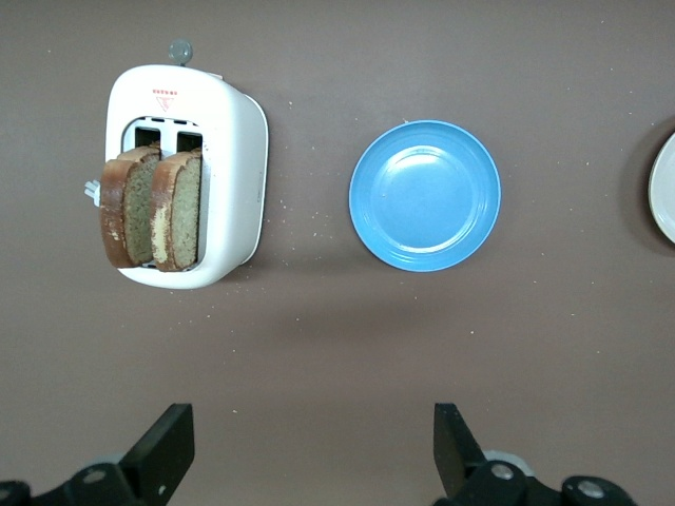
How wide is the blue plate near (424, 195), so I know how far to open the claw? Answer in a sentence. The estimated width of the blue plate near (424, 195) is 19.8 cm.
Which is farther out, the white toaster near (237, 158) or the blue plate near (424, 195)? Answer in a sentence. Comparing the blue plate near (424, 195) and the white toaster near (237, 158), the more distant object is the blue plate.
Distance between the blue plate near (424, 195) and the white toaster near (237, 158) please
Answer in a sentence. A string stretched from the blue plate near (424, 195) to the white toaster near (237, 158) would measure 25.9 cm.
